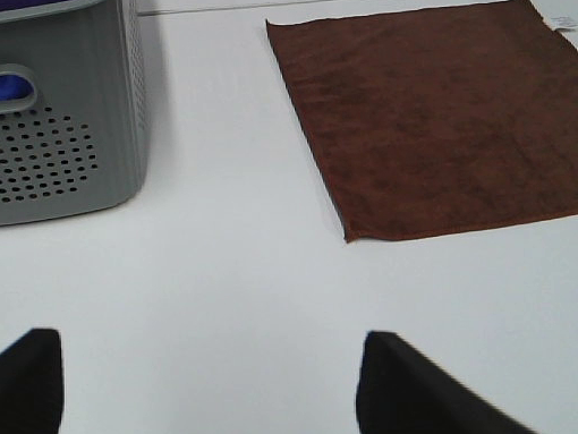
What is the remaining forward travel for the fingers to reach the basket at (54, 152)? -> roughly 11.7 inches
